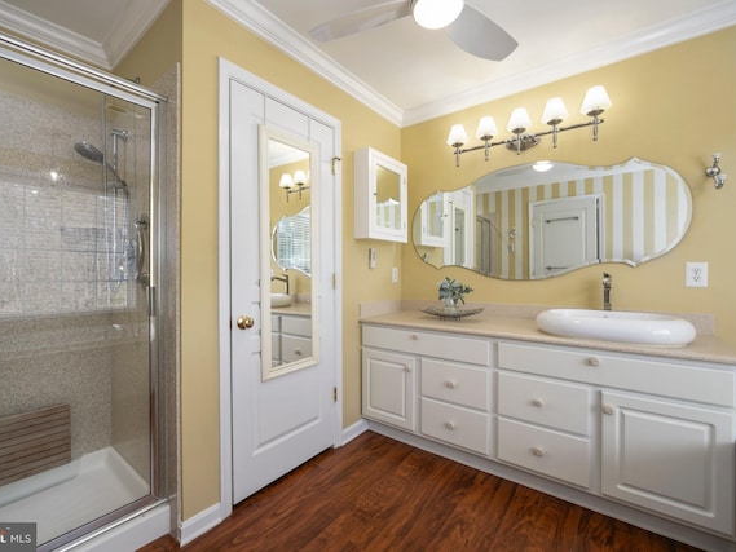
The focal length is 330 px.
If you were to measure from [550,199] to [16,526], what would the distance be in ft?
10.8

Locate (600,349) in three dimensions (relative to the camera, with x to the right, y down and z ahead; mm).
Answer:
(1082, 343, 1574)

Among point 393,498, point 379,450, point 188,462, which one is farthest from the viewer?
point 379,450

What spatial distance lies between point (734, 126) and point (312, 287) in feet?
7.84

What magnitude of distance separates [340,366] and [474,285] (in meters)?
1.17

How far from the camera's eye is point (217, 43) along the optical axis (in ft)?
5.10

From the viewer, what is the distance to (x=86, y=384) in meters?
1.91

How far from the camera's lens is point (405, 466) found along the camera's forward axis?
202 cm

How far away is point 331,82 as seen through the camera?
219 cm

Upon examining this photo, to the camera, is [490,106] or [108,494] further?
[490,106]

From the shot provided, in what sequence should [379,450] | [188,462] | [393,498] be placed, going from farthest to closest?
1. [379,450]
2. [393,498]
3. [188,462]

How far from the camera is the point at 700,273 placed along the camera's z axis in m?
1.83

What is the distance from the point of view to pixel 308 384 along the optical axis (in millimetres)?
2018

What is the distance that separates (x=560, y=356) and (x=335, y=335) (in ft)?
4.24

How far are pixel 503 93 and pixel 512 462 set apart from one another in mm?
2372

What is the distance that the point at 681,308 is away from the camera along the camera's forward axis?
1.88 meters

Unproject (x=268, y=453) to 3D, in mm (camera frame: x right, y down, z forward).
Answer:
(-537, 951, 1772)

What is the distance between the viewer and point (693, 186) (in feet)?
6.05

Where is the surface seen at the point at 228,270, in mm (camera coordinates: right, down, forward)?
(-676, -25, 1587)

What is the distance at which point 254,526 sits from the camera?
4.98 feet

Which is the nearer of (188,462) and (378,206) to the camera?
(188,462)

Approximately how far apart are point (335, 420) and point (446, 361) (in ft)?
2.76

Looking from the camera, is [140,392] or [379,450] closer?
[140,392]
